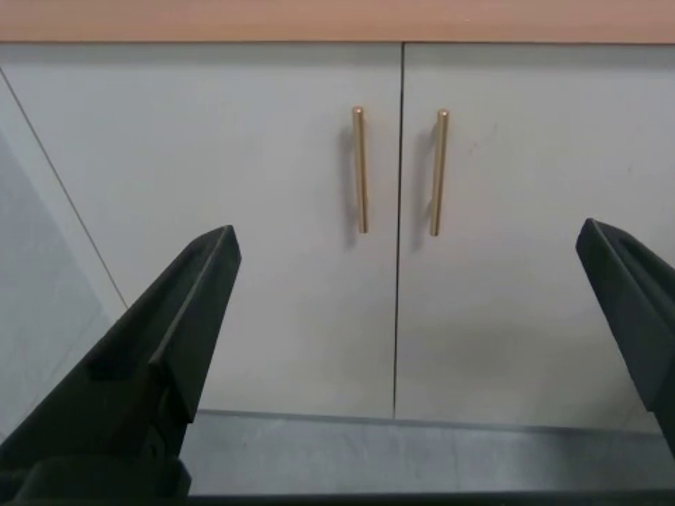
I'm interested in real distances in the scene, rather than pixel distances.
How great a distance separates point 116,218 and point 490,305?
1.623ft

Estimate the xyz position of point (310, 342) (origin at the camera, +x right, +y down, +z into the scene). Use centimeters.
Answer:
(-4.1, 13.7, 70.2)

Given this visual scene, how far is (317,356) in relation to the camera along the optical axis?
72.2 cm

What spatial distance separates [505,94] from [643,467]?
812 millimetres

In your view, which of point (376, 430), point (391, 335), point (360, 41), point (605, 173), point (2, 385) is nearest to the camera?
point (360, 41)

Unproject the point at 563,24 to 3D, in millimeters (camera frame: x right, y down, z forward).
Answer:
(192, -194, 370)

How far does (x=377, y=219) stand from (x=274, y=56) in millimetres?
209

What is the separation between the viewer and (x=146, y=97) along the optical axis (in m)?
0.467

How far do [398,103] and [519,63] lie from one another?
11.5 cm

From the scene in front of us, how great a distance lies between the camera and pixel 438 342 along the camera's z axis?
67.5 cm

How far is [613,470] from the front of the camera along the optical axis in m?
0.815

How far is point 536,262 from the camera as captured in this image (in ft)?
1.815

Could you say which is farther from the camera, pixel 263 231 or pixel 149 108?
pixel 263 231

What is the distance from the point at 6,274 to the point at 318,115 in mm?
395

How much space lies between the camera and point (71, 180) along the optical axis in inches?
21.60

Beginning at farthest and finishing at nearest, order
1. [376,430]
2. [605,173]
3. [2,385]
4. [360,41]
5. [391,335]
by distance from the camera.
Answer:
[376,430] → [391,335] → [2,385] → [605,173] → [360,41]

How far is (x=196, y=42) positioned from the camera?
423 mm

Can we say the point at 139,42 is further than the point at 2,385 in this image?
No

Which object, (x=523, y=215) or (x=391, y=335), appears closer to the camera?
(x=523, y=215)

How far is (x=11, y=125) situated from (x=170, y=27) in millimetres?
234

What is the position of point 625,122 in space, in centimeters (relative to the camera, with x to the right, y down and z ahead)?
(28.3, -12.8, 42.2)

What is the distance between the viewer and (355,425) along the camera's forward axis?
91.7 cm

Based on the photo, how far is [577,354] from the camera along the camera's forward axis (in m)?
0.664
